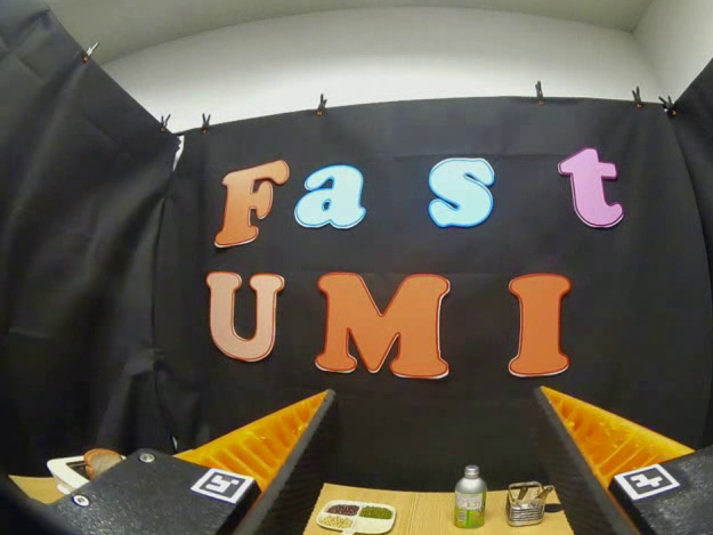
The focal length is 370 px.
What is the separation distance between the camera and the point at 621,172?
2.924 feet

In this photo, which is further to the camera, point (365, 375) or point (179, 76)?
point (179, 76)

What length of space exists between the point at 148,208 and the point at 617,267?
1.643 m

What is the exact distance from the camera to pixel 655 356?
2.435ft

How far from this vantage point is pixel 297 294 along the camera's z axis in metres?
1.080

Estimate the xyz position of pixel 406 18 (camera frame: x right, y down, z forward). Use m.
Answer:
(0.215, -1.772, 1.838)

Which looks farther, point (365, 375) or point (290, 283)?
point (290, 283)

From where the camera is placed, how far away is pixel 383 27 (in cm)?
184.0

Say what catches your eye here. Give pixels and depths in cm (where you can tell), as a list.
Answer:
- small bottle [470,499]: 54.4 cm
- toaster [531,504]: 51.7 cm
- white divided dish [356,518]

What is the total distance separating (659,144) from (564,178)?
1.387 ft

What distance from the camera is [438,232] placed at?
0.977 metres

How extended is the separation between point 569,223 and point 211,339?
1186 mm

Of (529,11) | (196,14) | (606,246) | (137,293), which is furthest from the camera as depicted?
(196,14)

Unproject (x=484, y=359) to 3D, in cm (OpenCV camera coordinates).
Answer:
(30.8, 27.1, 87.3)

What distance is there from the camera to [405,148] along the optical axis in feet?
3.551

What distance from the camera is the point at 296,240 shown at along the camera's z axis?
112.9 cm

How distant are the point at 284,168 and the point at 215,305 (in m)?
0.566

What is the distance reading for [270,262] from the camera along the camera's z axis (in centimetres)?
114.2
